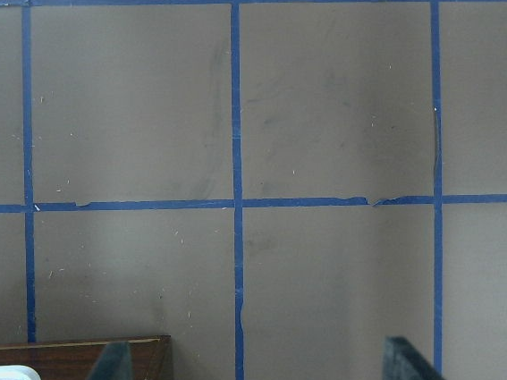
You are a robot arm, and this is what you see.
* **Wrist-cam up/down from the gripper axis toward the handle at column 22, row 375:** down
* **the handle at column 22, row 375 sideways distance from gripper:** 186 millimeters to the left
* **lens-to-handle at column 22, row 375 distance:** 356 millimeters
